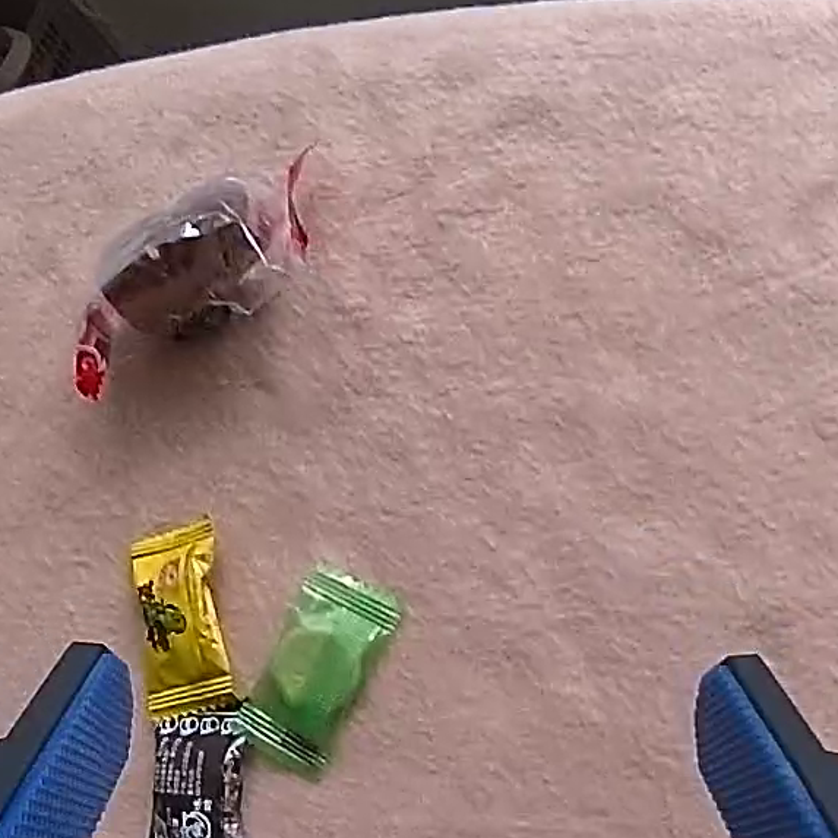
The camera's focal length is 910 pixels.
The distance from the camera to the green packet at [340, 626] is 203 millimetres.
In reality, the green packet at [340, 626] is 23 millimetres wide.
